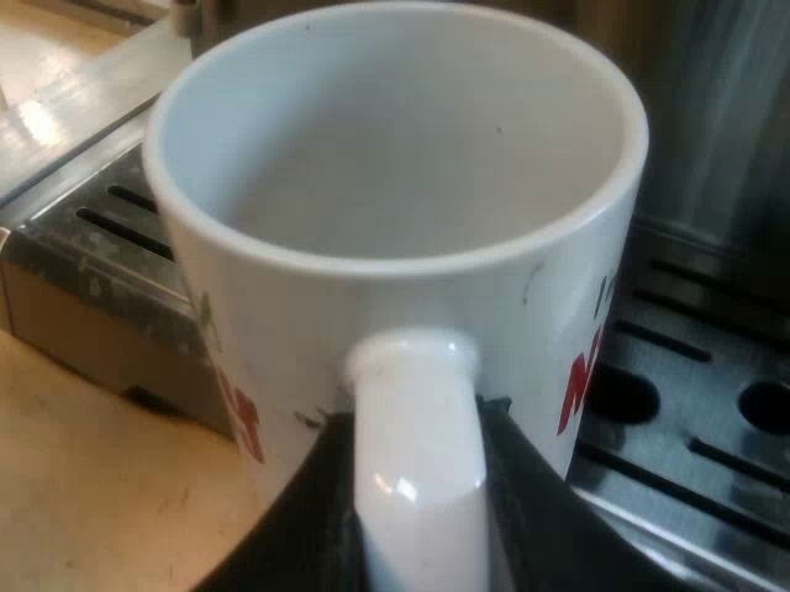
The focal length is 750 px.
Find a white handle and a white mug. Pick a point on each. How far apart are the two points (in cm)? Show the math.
White handle: at (417, 440), depth: about 9.4 cm
White mug: at (393, 184), depth: about 17.2 cm
Offset across the image: about 4.5 cm
Depth offset = 17.2 - 9.4 = 7.8 cm
Distance = sqrt(offset across the image^2 + depth offset^2) = sqrt(4.5^2 + 7.8^2) = 9.0 cm
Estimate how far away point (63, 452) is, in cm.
27.2
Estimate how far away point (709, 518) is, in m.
0.192
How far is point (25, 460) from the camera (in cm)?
26.9
